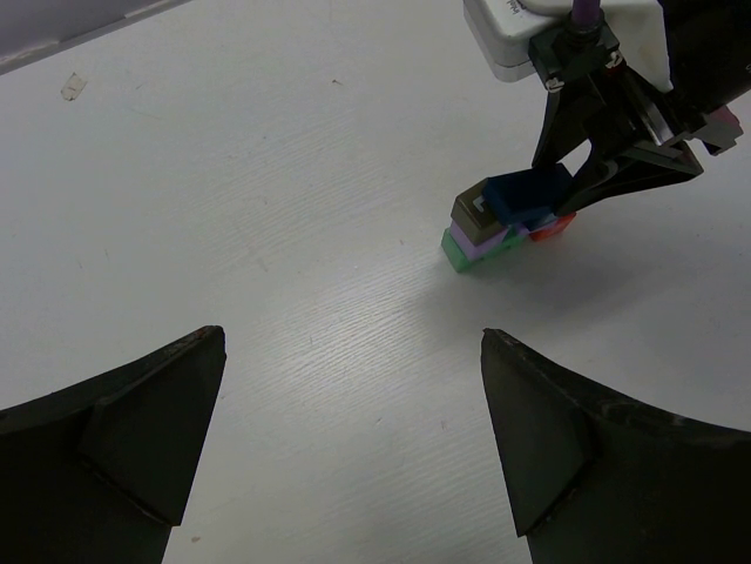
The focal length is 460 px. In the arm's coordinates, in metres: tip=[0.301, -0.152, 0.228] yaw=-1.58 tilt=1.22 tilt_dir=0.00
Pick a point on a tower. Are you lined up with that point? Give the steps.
Tower: pixel (499, 229)
Where the gripper would land if it went straight down: (366, 401)
Error right in the picture ≈ 0.093 m
Error up in the picture ≈ 0.110 m
Picture right, in the arm's axes = (cos(yaw), sin(yaw)) = (cos(-1.58), sin(-1.58)) = (-0.009, -1.000)
Picture up, in the arm's axes = (-sin(yaw), cos(yaw)) = (1.000, -0.009)
Move = error right × picture right + error up × picture up = 0.093 × (-0.009, -1.000) + 0.110 × (1.000, -0.009) = (0.109, -0.094) m
Goal = tip + move = (0.301, -0.152) + (0.109, -0.094) = (0.410, -0.246) m
Distance to move = √(0.109² + (-0.094)²) = 0.144 m
Lined up (within 0.02 m)? 0.144 ≥ 0.02, so no
